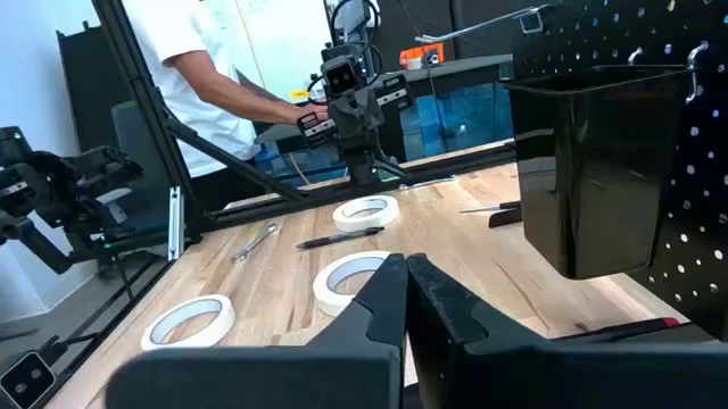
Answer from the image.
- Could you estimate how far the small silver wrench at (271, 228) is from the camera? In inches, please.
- 27.8 inches
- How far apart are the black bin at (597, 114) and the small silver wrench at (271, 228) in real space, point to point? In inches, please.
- 23.6 inches
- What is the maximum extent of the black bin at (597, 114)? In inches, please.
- 6.0 inches
